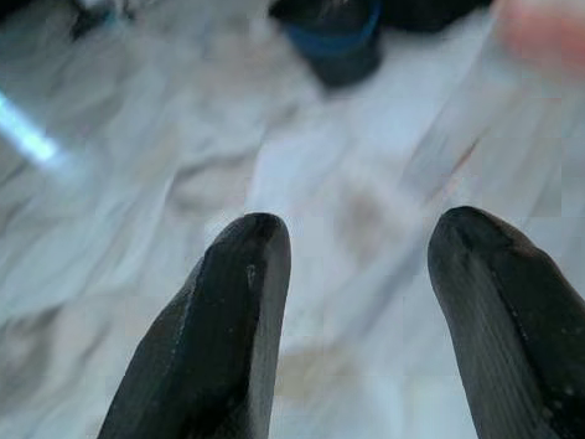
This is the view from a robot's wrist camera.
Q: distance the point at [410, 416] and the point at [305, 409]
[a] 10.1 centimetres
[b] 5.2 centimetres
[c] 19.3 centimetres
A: [c] 19.3 centimetres
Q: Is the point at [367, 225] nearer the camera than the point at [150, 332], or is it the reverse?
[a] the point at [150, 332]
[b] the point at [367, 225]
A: [a] the point at [150, 332]
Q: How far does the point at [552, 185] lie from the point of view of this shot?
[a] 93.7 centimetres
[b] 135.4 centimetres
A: [a] 93.7 centimetres
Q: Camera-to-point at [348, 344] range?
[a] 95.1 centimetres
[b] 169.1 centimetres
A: [a] 95.1 centimetres
